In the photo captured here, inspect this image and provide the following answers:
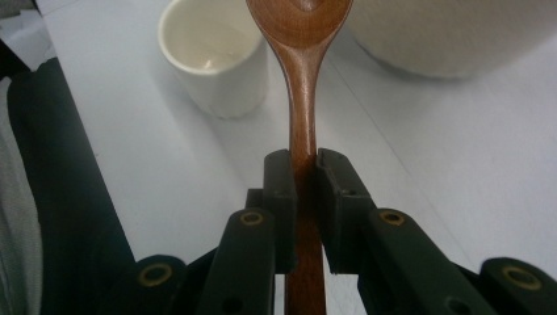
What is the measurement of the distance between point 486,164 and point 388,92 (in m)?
0.089

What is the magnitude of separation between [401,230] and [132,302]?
5.7 centimetres

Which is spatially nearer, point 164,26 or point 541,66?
point 164,26

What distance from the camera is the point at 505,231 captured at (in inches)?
7.76

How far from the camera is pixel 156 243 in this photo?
7.84 inches

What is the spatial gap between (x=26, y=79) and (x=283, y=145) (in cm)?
31.4

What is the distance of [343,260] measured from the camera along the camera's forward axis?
2.95 inches

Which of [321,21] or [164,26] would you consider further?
[164,26]

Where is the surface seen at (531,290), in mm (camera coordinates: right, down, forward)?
(46, 24, 52)

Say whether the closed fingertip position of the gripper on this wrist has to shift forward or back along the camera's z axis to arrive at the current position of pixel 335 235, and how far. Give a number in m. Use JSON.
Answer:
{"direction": "back", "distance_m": 0.038}

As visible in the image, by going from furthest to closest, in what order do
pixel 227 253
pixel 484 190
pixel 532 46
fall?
pixel 484 190 > pixel 532 46 > pixel 227 253

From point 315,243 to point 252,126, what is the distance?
0.143 metres

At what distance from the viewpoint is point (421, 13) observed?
15.7 centimetres

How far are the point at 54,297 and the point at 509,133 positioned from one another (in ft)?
1.343

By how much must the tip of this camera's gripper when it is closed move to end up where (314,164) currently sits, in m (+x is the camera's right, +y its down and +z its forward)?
(0.004, -0.004, -0.015)

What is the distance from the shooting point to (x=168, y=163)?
0.214 metres

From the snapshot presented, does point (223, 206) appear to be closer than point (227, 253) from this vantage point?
No

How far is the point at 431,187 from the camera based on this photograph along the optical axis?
20.6 centimetres

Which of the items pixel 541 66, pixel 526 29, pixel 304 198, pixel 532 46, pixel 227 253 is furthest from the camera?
pixel 541 66

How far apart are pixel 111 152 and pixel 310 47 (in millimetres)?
184

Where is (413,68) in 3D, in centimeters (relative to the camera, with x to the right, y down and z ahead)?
(9.7, -6.3, 20.4)

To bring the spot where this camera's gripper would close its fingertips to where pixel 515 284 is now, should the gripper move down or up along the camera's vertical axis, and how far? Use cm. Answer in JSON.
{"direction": "down", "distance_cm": 1.7}

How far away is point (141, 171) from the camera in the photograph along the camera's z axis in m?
0.213

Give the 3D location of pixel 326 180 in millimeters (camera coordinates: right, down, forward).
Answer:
(14, 7, 83)

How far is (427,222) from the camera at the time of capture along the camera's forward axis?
0.199 m

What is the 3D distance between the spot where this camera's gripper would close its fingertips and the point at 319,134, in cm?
11.0

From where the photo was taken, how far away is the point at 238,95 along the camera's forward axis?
18.7 centimetres
